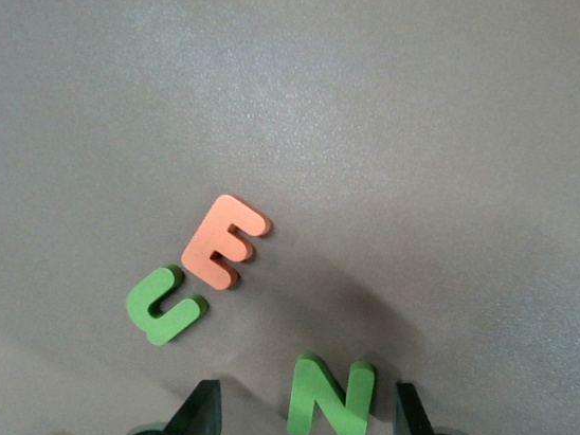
the orange letter at (215, 240) less than 20cm from the end effector fingertips
(yes/no) yes
what's the side-to-side gap from the fingers to the small green letter at (313, 384)
In cm, please. 0.4cm right
wrist cam: the small green letter at (313, 384) above or below the jaws' center line, how far
In cm, please. 1.7cm up
